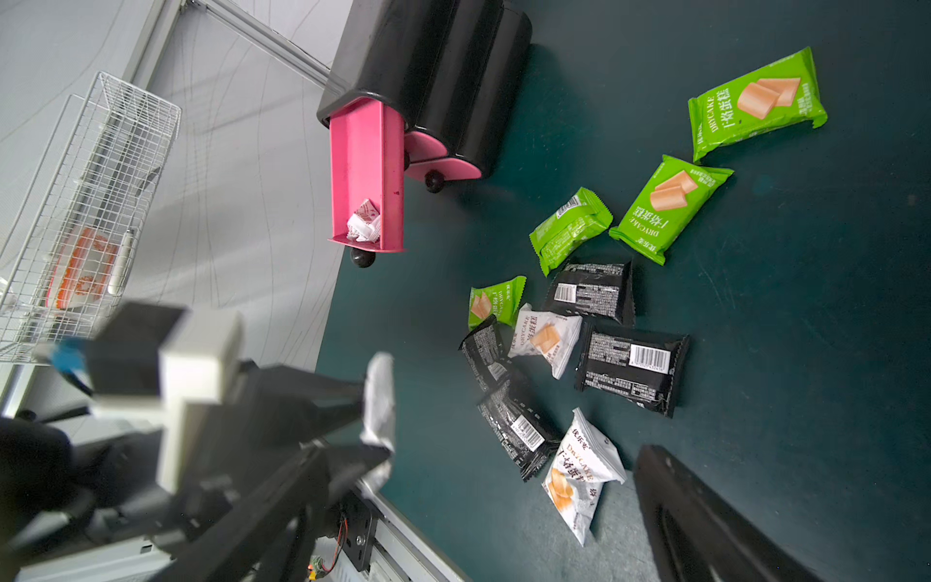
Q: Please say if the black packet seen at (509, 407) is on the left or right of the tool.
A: Right, judging by the image.
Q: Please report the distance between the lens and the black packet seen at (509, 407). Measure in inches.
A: Maybe 11.8 inches.
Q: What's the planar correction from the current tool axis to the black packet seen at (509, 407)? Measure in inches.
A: Move 1.2 inches to the right and 5.5 inches down.
